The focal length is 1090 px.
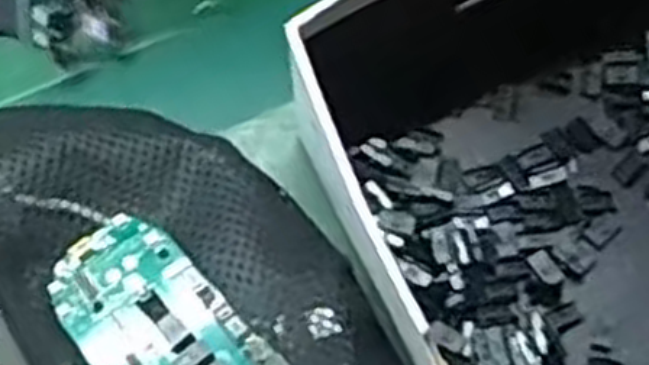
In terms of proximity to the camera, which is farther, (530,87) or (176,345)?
(530,87)

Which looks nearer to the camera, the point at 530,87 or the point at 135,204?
the point at 135,204

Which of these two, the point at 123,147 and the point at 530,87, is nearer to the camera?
the point at 123,147

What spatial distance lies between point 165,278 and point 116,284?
17mm

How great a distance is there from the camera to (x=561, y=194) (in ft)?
1.390

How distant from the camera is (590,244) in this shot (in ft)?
1.363

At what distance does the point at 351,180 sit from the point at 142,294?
83 mm

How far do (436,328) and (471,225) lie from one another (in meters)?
0.045

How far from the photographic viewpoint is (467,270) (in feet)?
1.345

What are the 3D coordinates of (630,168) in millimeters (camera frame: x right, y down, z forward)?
(120, -5, 428)

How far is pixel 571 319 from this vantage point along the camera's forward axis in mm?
405

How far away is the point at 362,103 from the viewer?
1.546 feet

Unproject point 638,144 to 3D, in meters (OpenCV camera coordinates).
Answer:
(0.123, -0.015, 0.431)

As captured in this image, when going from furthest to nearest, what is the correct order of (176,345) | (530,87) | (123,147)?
(530,87) → (123,147) → (176,345)

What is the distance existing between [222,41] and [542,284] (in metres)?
0.165

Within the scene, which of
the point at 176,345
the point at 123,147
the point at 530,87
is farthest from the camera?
the point at 530,87

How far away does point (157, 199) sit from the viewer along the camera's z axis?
39.0cm

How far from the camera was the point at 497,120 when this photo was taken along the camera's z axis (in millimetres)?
437

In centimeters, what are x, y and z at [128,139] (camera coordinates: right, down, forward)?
(-7.1, -1.6, 39.7)

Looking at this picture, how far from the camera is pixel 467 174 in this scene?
42.7cm

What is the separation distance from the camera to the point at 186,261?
0.370 metres

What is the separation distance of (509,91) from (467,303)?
91mm

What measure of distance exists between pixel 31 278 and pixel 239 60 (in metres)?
0.132
